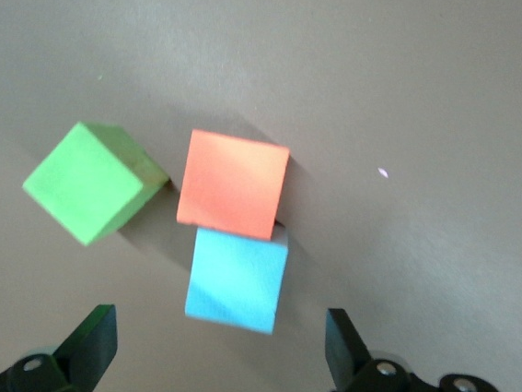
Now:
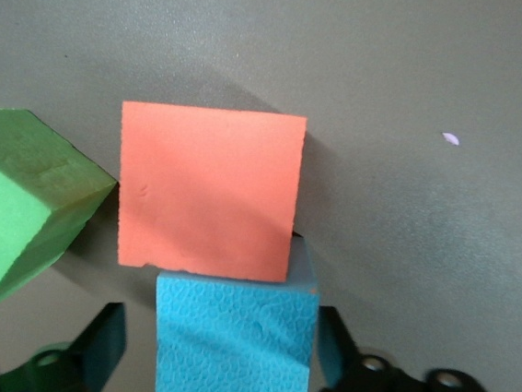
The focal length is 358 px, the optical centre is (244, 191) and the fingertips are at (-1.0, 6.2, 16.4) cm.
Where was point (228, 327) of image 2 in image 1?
[235, 262]
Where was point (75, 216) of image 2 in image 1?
[146, 194]
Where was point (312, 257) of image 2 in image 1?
[289, 240]
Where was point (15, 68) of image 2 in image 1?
[116, 101]
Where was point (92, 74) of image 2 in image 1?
[164, 109]
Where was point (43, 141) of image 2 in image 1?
[131, 147]
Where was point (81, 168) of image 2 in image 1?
[151, 165]
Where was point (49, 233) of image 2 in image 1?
[135, 200]
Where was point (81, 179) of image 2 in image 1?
[152, 172]
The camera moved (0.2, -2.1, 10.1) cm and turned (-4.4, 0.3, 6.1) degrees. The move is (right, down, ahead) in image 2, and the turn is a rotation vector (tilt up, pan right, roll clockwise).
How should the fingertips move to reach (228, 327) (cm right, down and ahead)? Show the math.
Match in image 1: (235, 262)
Lens distortion: small
With the camera's turn undone = (235, 262) rotated by (4.4, -0.3, -6.1) degrees = (239, 234)
Disparity in y = 234 − 327 = -93 px
Pixels from centre = 234 − 191 = 43 px
Depth = (focal length × move down − pixels from centre × move ahead) / disparity = (358 × (-2.1) − 43 × 10.1) / (-93) = (-751.8 − 434.3) / (-93) = -1186.1 / (-93) = 12.8 cm
Right of the camera = (x − centre x) × depth / focal length = (228 − 244) × 12.8 / 358 = -0.6 cm
Down from the camera = (y − centre y) × depth / focal length = (327 − 191) × 12.8 / 358 = 4.9 cm
From the fingertips = (right, down, depth) − fingertips = (-0.6, 4.9, 12.8) − (-1.0, 6.2, 16.4) = (0.4, -1.3, -3.6) cm
Between the fingers? maybe
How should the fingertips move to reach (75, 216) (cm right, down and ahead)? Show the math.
Match in image 1: (146, 194)
Lens distortion: small
With the camera's turn undone = (146, 194) rotated by (4.4, -0.3, -6.1) degrees = (143, 177)
Disparity in x = 143 − 75 = 68 px
Pixels from centre = 143 − 244 = -101 px
Depth = (focal length × move right − pixels from centre × move ahead) / disparity = (358 × 0.2 − (-101) × 10.1) / 68 = (71.6 − (-1020.1)) / 68 = 1091.7 / 68 = 16.1 cm
Right of the camera = (x − centre x) × depth / focal length = (75 − 244) × 16.1 / 358 = -7.6 cm
Down from the camera = (y − centre y) × depth / focal length = (216 − 191) × 16.1 / 358 = 1.1 cm
From the fingertips = (right, down, depth) − fingertips = (-7.6, 1.1, 16.1) − (-1.0, 6.2, 16.4) = (-6.6, -5.1, -0.3) cm
Between the fingers? no
